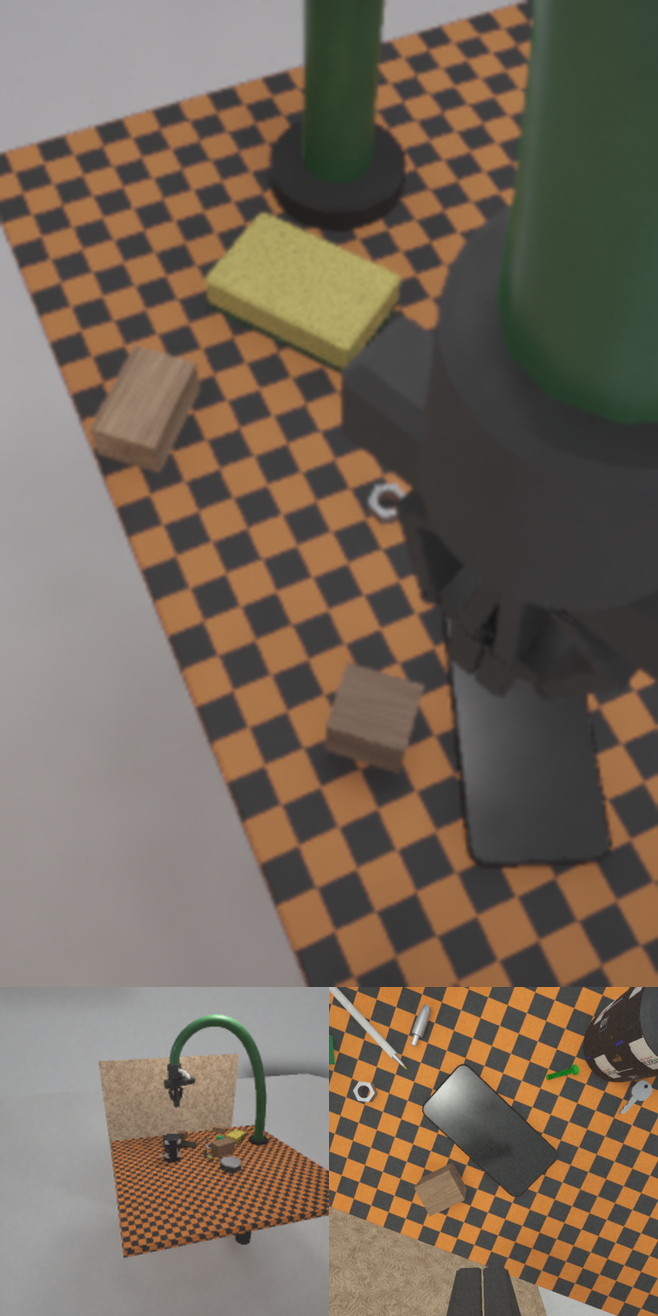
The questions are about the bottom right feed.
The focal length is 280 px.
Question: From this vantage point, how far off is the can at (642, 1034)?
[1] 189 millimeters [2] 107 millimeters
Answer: [1]

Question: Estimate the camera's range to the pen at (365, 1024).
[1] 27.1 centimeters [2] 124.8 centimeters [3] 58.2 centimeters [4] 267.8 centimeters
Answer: [1]

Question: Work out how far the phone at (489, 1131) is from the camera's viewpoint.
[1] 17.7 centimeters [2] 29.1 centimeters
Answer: [2]

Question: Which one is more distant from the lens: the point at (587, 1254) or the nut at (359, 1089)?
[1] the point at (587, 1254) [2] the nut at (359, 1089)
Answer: [1]

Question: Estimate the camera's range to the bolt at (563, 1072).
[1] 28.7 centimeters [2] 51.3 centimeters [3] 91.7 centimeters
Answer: [1]

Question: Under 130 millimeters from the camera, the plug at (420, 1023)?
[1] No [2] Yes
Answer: [1]

